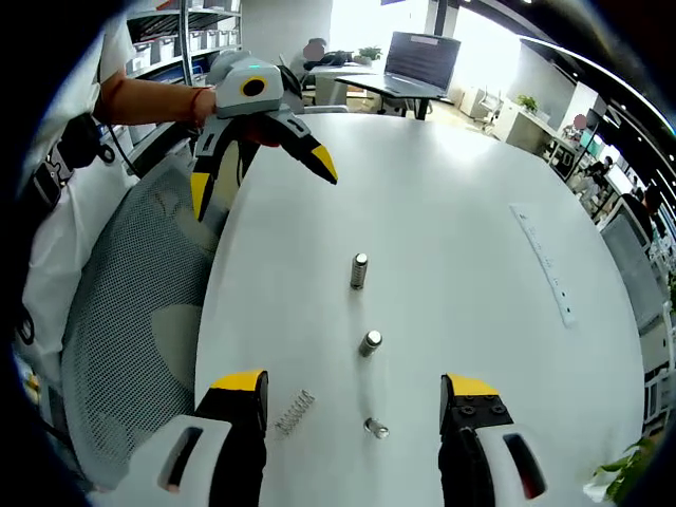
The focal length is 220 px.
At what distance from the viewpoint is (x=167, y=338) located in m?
0.203

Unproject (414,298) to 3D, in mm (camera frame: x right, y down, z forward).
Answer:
(81, 36, 267)

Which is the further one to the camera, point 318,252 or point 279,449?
point 318,252

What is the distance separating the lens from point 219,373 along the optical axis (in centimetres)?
20.2

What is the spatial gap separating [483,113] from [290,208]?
174.37 inches

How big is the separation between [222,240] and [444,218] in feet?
1.174

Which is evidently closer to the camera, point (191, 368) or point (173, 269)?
point (191, 368)

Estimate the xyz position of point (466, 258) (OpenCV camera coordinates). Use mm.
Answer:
(178, -17, 306)

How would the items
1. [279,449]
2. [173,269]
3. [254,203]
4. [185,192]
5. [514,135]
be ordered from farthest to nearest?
[514,135] > [254,203] > [185,192] > [173,269] > [279,449]

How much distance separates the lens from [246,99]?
0.170 meters

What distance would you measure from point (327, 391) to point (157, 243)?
0.931 feet

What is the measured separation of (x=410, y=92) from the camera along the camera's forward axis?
528mm

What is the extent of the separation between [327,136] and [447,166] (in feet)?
0.973

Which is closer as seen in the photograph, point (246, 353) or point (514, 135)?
point (246, 353)

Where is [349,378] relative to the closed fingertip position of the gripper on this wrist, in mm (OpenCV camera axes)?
(-4, 51, 88)

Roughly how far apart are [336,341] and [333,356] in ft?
0.056

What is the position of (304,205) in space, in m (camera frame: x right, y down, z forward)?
(-0.070, -0.102, 0.343)

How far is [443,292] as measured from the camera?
0.274 metres

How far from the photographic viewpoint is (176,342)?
213 millimetres

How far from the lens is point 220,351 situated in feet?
0.707

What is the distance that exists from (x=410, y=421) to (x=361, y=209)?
0.300 meters

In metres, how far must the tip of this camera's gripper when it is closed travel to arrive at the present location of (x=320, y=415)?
0.112

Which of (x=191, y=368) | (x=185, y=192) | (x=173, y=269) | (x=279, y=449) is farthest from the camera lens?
(x=185, y=192)

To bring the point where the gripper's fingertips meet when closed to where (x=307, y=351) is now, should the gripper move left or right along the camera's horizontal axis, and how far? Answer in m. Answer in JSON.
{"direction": "left", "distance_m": 0.048}

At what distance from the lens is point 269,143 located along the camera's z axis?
0.777 ft

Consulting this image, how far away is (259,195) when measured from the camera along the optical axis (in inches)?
13.90

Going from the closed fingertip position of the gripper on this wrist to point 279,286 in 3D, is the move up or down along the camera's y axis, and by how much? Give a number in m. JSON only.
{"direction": "up", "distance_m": 0.041}
